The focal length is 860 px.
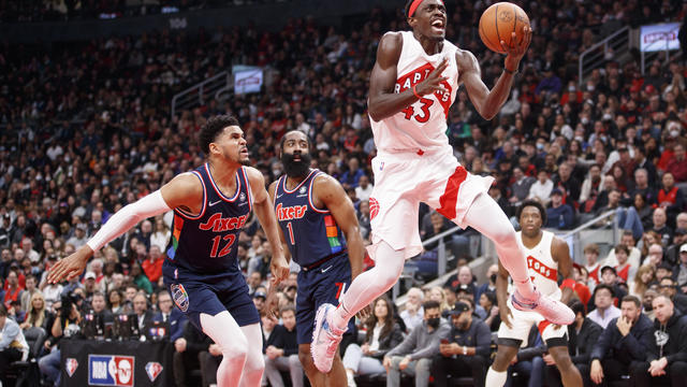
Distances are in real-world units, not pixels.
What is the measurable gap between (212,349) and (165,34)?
19507 mm

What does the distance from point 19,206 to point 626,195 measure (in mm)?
14998

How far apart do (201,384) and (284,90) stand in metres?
13.1

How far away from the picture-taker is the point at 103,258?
16828 mm

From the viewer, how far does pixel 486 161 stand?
1538cm

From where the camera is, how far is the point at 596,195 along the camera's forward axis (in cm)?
1331

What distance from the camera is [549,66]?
60.0 feet

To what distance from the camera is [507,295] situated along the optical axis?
324 inches

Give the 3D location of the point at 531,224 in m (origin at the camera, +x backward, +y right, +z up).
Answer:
(-8.20, 1.80, -0.29)

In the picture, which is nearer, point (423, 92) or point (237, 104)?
point (423, 92)

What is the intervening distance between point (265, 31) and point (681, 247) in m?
19.1

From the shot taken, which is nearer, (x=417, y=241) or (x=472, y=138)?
(x=417, y=241)

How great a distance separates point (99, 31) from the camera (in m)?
29.4

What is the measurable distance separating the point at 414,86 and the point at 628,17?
1558 cm

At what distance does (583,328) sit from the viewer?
939cm

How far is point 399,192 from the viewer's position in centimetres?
552

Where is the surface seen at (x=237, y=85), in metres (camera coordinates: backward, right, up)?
(-25.52, -3.15, 3.21)

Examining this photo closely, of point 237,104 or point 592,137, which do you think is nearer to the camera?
point 592,137

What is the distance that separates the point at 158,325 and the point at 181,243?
5.63 metres

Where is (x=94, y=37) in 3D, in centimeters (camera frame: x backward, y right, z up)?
(-2952, -856, 538)

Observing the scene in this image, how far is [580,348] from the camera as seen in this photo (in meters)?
9.38

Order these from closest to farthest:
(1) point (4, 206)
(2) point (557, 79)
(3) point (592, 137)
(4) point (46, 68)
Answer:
(3) point (592, 137), (2) point (557, 79), (1) point (4, 206), (4) point (46, 68)

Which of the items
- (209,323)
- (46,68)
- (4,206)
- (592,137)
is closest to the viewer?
(209,323)
